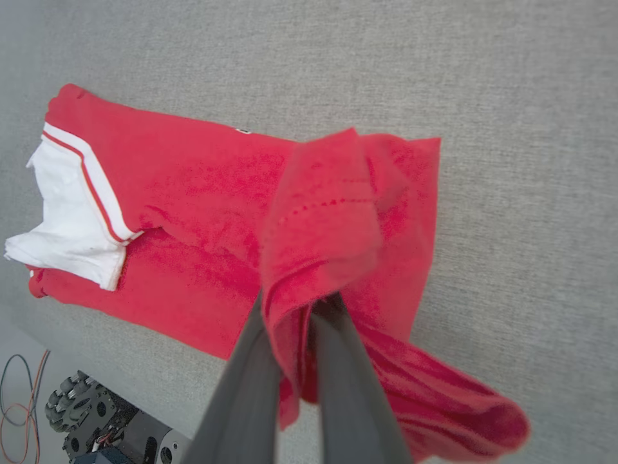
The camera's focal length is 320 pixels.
Measured in 3D, the distance from point x=74, y=323 to point x=237, y=291 is 0.193 metres.
The range from the camera to point x=237, y=291 is 0.194 metres.
The estimated depth of point x=292, y=134 from the camera is 0.190 metres.
Between point x=14, y=77 and point x=182, y=416, the one lying at greater depth is point x=14, y=77.
For point x=243, y=106 versus point x=461, y=207, closer to the camera is point x=461, y=207.
From the lens, point x=74, y=323 is about 0.272 metres away.
distance from point x=182, y=416 to point x=461, y=207 is roughly 0.234 metres
The estimated distance from point x=292, y=134 to point x=14, y=77 is 0.367 metres.
